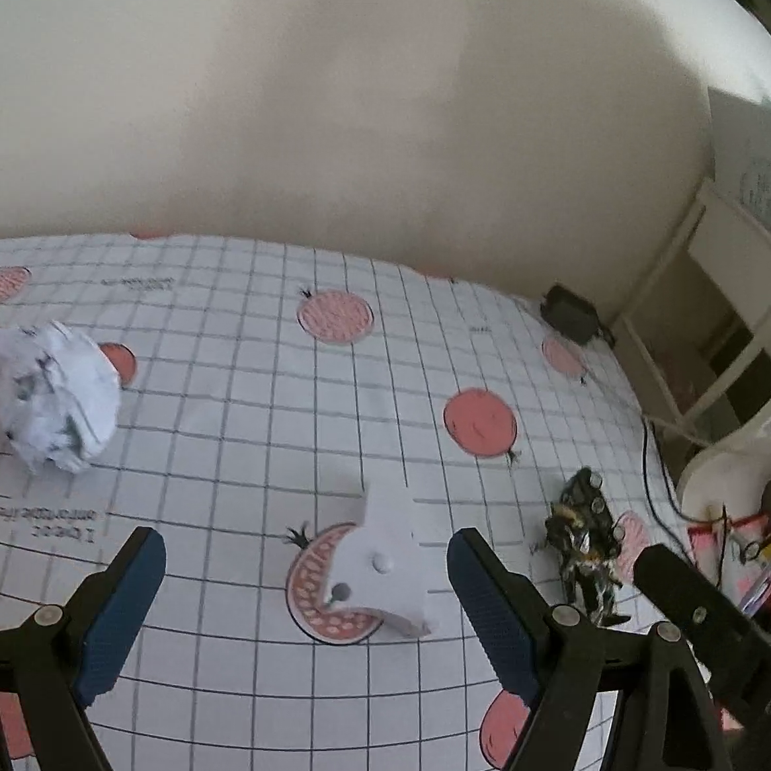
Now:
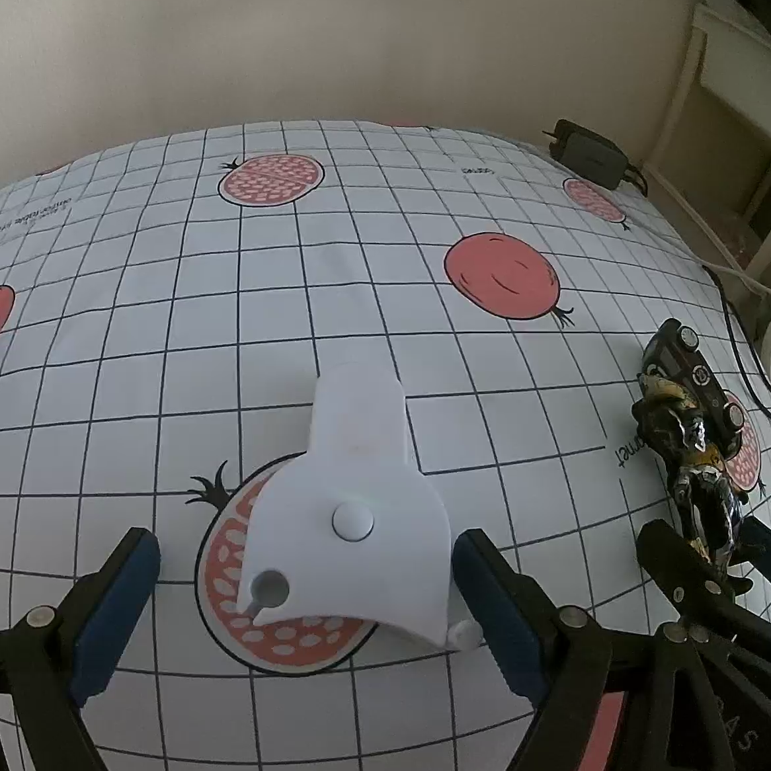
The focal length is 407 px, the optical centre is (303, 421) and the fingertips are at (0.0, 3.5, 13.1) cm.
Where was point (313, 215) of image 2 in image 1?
[364, 358]
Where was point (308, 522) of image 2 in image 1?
[362, 560]
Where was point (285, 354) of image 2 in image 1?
[343, 463]
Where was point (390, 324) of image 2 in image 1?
[405, 452]
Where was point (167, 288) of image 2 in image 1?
[266, 396]
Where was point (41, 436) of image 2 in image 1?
[175, 483]
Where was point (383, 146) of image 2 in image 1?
[416, 298]
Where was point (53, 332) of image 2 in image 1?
[179, 405]
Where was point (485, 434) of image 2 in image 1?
[451, 528]
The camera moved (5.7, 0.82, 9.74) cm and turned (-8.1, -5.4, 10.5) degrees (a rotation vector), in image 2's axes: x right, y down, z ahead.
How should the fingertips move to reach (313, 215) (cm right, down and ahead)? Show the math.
In image 1: (364, 358)
Lens distortion: large, but it has little effect on this depth
Corrected for the turn = (364, 358) rotated by (8.1, 5.4, -10.5) degrees = (388, 282)
Disparity in x = 388 - 313 = 75 px
Pixels from centre = 388 - 303 = 85 px
Depth = (focal length · move right - pixels from centre · move ahead) / disparity = (407 · 5.7 - 85 · 9.74) / 75 = (2319.9 - 827.9) / 75 = 1492 / 75 = 19.9 cm
Right of the camera ≈ 0.6 cm
Down from the camera ≈ -11.1 cm
Offset = (right, down, depth) - fingertips = (0.6, -11.1, 19.9) - (0.0, 3.5, 13.1) = (0.6, -14.6, 6.8) cm
Would the fingertips close on that exact spot? no
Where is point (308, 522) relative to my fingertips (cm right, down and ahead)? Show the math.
In image 1: (362, 560)
Lens distortion: small
Corrected for the turn = (362, 560) rotated by (8.1, 5.4, -10.5) degrees = (418, 485)
Disparity in x = 418 - 308 = 110 px
Pixels from centre = 418 - 303 = 115 px
Depth = (focal length · move right - pixels from centre · move ahead) / disparity = (407 · 5.7 - 115 · 9.74) / 110 = (2319.9 - 1120.1) / 110 = 1199.8 / 110 = 10.9 cm
Right of the camera = (x - centre x) · depth / focal length = (308 - 303) · 10.9 / 407 = 0.1 cm
Down from the camera = (y - centre y) · depth / focal length = (522 - 421) · 10.9 / 407 = 2.7 cm
Offset = (right, down, depth) - fingertips = (0.1, 2.7, 10.9) - (0.0, 3.5, 13.1) = (0.1, -0.8, -2.2) cm
Would the fingertips close on that exact spot? maybe
